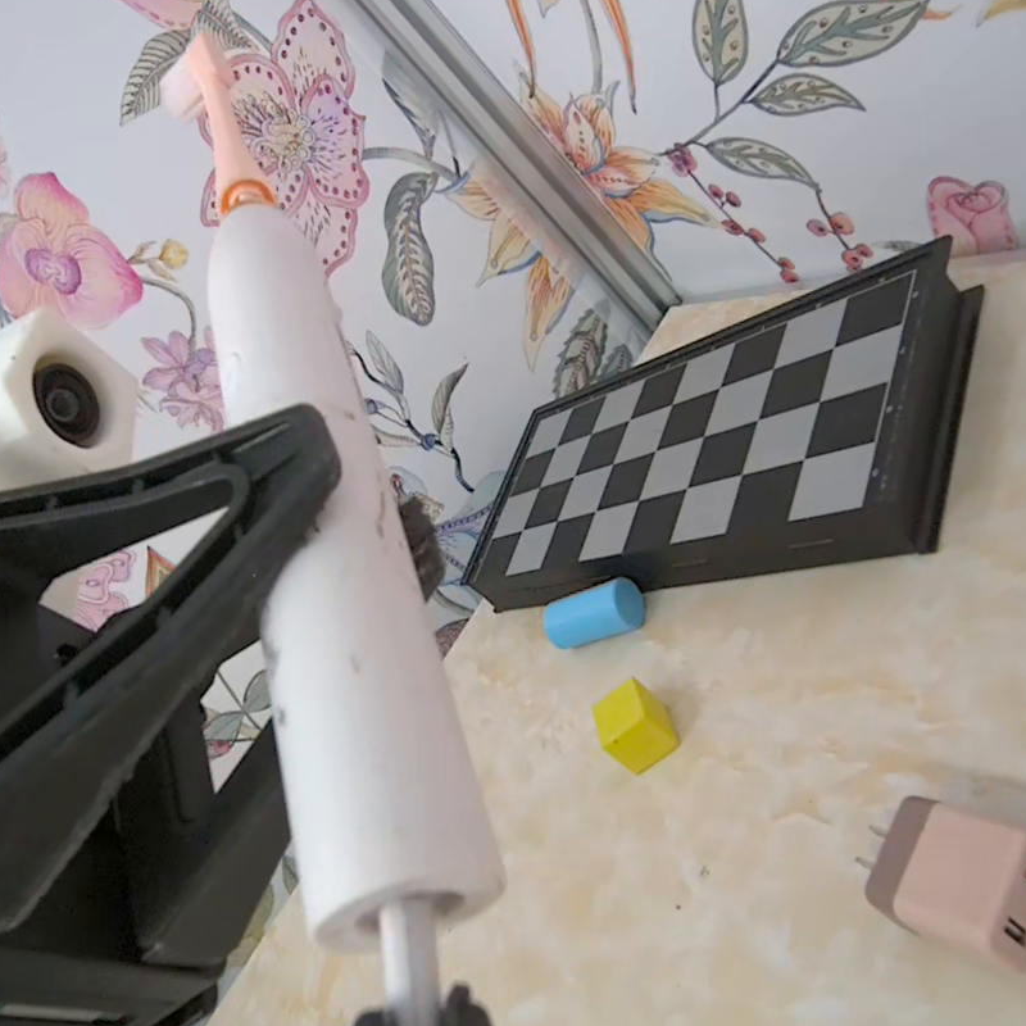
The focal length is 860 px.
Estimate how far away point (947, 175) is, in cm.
46.1
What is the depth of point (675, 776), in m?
0.433
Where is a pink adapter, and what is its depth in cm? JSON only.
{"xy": [962, 886], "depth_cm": 28.1}
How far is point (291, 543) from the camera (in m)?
0.117
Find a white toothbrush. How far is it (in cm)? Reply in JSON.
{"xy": [359, 662], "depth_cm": 10.7}
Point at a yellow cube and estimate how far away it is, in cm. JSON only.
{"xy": [635, 726], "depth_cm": 43.1}
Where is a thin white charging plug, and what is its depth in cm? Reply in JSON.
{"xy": [404, 944], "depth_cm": 9.2}
